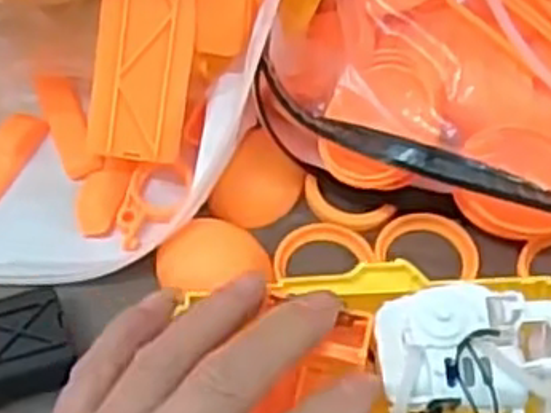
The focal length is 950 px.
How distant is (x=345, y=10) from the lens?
1.116 ft

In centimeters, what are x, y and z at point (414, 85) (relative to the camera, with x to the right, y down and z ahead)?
(4.6, -4.1, 33.1)

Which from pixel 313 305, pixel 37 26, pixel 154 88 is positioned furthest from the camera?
pixel 37 26

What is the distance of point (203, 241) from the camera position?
0.33 meters

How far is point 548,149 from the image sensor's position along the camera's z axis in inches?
13.04

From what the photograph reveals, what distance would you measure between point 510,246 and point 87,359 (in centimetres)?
15.6

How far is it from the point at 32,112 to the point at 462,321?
186 mm

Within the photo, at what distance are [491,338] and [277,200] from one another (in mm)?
98

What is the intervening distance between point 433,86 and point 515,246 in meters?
0.06

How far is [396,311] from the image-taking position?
0.29m

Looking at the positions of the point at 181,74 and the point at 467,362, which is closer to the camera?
the point at 467,362

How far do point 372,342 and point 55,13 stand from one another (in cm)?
18.3

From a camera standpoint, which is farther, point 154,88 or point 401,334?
point 154,88

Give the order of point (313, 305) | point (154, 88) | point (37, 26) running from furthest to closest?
point (37, 26) > point (154, 88) > point (313, 305)

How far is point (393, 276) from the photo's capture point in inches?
11.87

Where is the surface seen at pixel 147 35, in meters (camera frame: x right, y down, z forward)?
(-0.043, -0.057, 0.318)

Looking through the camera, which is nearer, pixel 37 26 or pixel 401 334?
pixel 401 334

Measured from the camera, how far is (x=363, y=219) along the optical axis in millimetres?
345

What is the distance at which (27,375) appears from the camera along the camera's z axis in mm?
296

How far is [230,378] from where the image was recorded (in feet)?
0.82

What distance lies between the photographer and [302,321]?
0.27 meters

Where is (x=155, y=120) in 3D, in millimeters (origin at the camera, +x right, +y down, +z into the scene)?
(-41, -30, 327)
